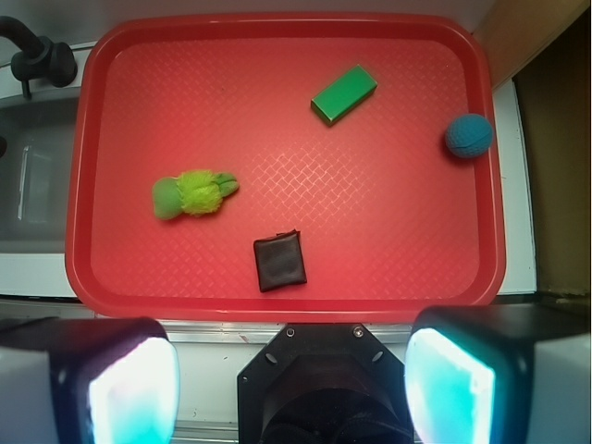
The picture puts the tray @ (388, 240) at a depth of 295 millimeters.
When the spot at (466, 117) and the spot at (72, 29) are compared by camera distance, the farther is the spot at (72, 29).
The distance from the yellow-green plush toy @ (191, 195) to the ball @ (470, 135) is 263 millimeters.
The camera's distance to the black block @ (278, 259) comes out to 278 millimeters.
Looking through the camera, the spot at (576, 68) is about 227 millimeters away.
